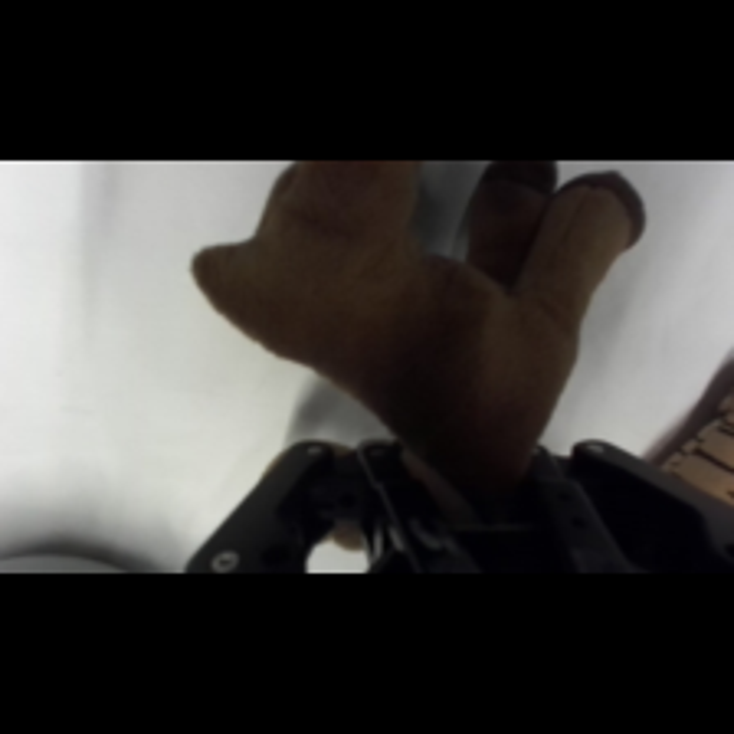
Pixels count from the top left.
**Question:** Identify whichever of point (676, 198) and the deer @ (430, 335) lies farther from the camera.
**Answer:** Point (676, 198)

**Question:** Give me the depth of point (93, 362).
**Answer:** 0.188 m

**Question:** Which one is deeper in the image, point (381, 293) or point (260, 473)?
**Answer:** Point (260, 473)

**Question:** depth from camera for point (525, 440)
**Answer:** 0.110 m

